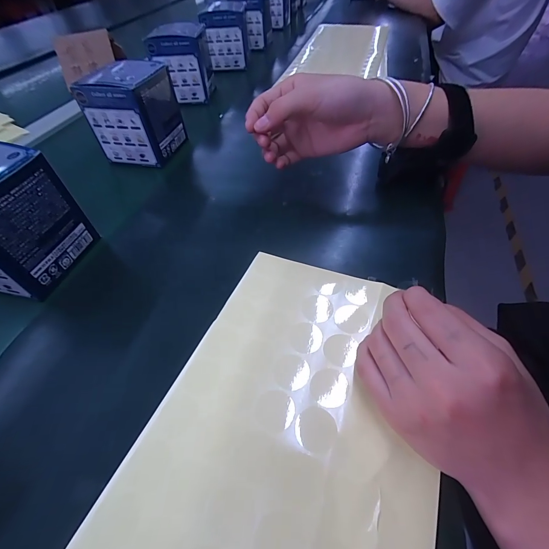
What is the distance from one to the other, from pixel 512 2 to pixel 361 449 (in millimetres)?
1240

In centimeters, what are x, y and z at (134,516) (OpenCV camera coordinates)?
(-7.3, 12.7, 15.2)

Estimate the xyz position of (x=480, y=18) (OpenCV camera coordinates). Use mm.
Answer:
(601, -747, 853)

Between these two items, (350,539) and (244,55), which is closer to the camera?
(350,539)

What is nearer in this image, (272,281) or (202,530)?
(202,530)

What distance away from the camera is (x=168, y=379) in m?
0.198

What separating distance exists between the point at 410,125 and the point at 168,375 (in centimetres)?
28.2

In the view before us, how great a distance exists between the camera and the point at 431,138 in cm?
26.4

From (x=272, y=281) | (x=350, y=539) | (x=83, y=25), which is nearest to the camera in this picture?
(x=350, y=539)

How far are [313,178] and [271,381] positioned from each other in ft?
0.772

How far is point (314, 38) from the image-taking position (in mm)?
729

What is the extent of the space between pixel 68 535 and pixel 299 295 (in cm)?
19.2

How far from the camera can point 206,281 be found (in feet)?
0.831

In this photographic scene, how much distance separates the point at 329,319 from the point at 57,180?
247 millimetres

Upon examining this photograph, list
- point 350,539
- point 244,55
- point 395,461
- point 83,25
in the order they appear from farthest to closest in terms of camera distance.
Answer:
1. point 83,25
2. point 244,55
3. point 395,461
4. point 350,539

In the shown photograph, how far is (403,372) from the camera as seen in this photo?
0.151m

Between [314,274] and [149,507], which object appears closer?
[149,507]

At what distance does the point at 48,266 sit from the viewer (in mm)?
246

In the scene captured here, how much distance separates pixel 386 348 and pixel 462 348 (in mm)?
38

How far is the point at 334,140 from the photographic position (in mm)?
270

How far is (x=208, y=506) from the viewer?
0.150 m

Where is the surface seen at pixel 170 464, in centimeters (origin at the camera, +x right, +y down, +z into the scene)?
(-5.9, 10.7, 16.5)

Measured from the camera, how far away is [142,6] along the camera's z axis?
44.94 inches
